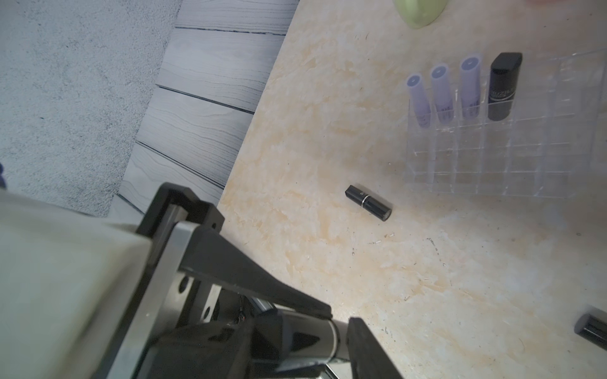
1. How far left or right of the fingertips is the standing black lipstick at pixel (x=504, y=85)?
Right: 189 millimetres.
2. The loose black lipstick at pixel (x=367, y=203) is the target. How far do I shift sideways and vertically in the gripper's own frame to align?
Right: 98 millimetres and down: 55 millimetres.
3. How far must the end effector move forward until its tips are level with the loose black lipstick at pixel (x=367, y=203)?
Approx. 221 millimetres.
